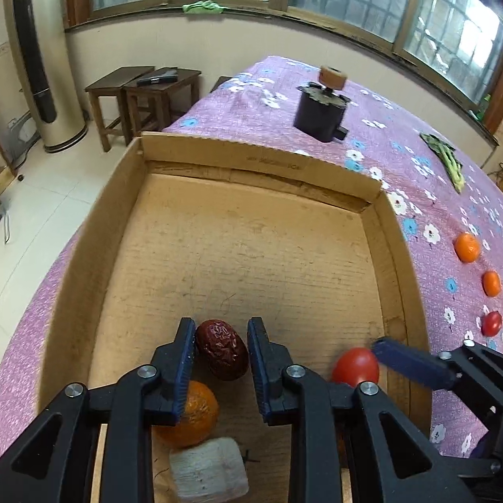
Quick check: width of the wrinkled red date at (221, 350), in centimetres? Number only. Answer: 2
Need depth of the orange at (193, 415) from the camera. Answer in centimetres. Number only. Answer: 9
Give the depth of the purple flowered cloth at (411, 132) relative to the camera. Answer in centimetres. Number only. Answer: 34
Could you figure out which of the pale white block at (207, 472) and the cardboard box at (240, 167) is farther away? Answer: cardboard box
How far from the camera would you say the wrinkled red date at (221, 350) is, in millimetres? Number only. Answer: 108
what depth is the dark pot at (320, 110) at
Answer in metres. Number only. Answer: 0.22
